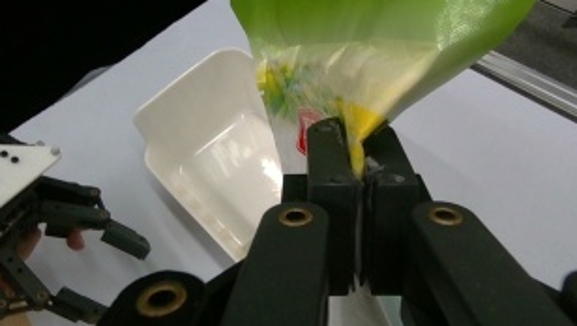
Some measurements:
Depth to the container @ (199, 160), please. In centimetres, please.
Depth: 45.9 centimetres.

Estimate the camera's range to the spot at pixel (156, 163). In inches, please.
The spot at pixel (156, 163) sits about 16.7 inches away.

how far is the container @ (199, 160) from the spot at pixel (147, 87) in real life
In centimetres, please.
roughly 15.3 centimetres

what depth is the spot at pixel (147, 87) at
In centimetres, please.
Approximately 54.2 centimetres.

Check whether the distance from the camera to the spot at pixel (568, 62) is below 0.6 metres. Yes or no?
No

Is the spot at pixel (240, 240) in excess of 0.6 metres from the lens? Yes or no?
No

